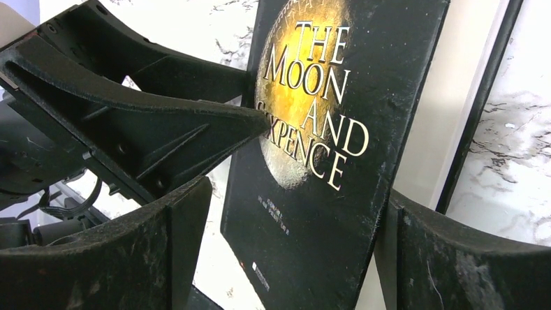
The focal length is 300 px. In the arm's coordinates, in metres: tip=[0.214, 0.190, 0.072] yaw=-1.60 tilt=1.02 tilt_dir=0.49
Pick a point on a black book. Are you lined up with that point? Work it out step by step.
Black book: at (346, 32)
Where the gripper would land if it went straight down: (294, 179)
Gap right in the picture ~ 0.033 m
Gap up in the picture ~ 0.067 m
Picture right, in the arm's axes = (cos(yaw), sin(yaw)) = (cos(-1.60), sin(-1.60)) = (-0.029, -1.000)
Picture up, in the arm's axes = (-sin(yaw), cos(yaw)) = (1.000, -0.029)
Move = gap right * picture right + gap up * picture up = 0.033 * (-0.029, -1.000) + 0.067 * (1.000, -0.029) = (0.066, -0.035) m
Target = tip + move = (0.214, 0.190) + (0.066, -0.035) = (0.280, 0.155) m
Length of the move = sqrt(0.066**2 + (-0.035)**2) = 0.075 m
Lined up (within 0.02 m)? 0.075 >= 0.02, so no
